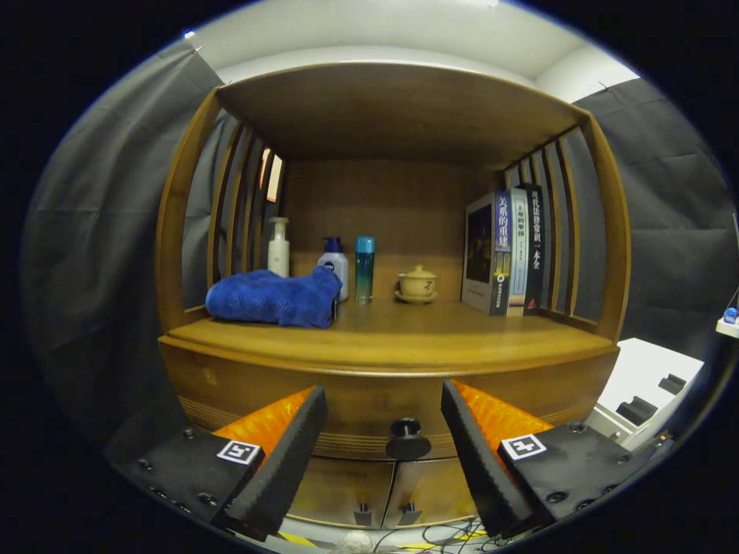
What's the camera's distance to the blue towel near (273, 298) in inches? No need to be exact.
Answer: 11 in
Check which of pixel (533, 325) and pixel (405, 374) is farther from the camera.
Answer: pixel (533, 325)
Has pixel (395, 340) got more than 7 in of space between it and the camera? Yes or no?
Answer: yes
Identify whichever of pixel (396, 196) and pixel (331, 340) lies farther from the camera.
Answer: pixel (396, 196)
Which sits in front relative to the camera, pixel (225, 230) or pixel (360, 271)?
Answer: pixel (225, 230)
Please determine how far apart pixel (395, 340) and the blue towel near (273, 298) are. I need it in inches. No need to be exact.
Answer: 6 in
